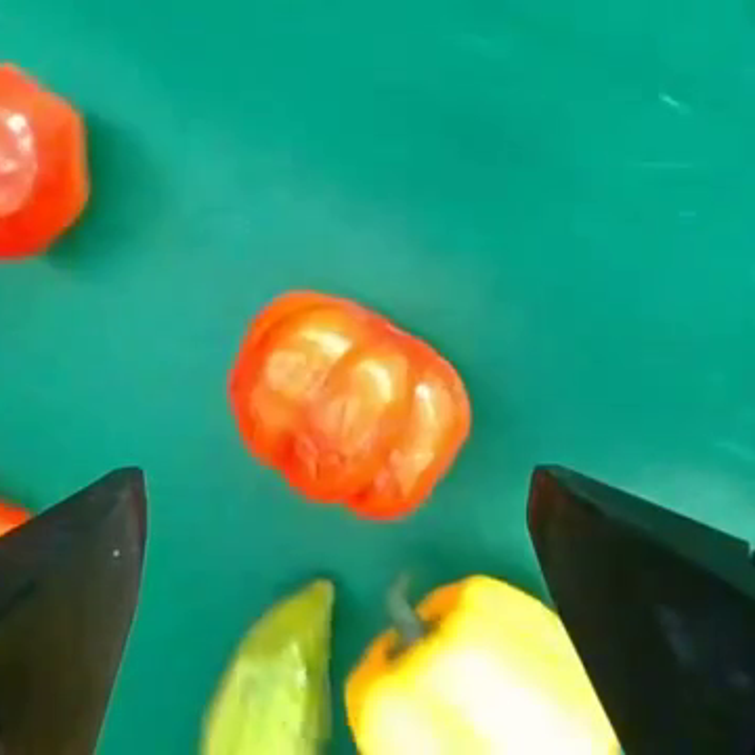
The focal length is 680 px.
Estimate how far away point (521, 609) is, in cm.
23.2
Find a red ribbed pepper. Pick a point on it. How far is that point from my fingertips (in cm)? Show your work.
Where the fingertips would meet: pixel (344, 496), depth ~ 10.9 cm
Red ribbed pepper: pixel (349, 403), depth ~ 20.4 cm
Ahead = object depth - fingertip depth = 20.4 - 10.9 = 9.5 cm
Right of the fingertips ~ 1.1 cm
Down from the fingertips ~ -1.2 cm
Distance = sqrt(ahead**2 + right**2 + down**2) = sqrt(9.5**2 + 1.1**2 + (-1.2)**2) = 9.6 cm
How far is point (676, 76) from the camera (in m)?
0.235
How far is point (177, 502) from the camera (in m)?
0.311
